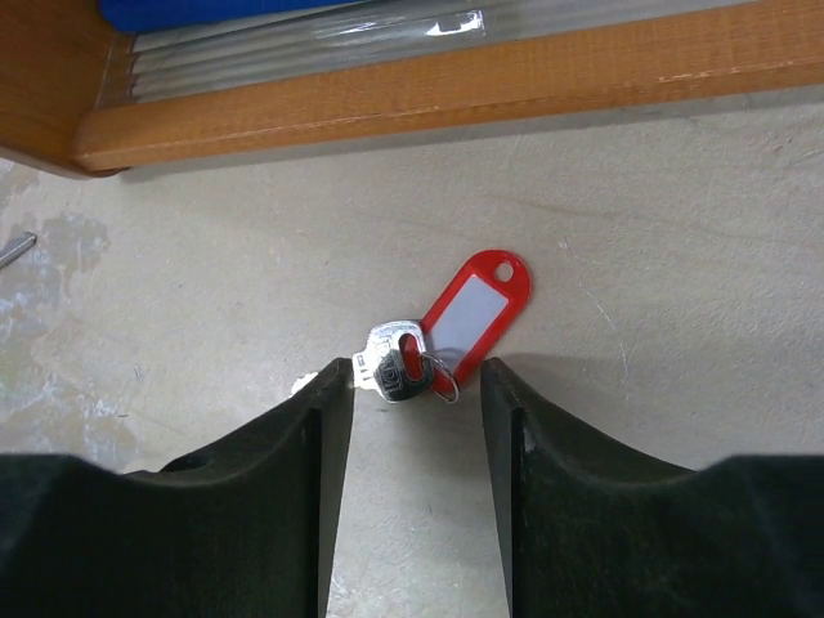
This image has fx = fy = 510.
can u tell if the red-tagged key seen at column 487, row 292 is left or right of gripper Easy: right.
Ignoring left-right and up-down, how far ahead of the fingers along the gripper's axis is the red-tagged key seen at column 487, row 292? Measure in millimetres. It's 20 mm.
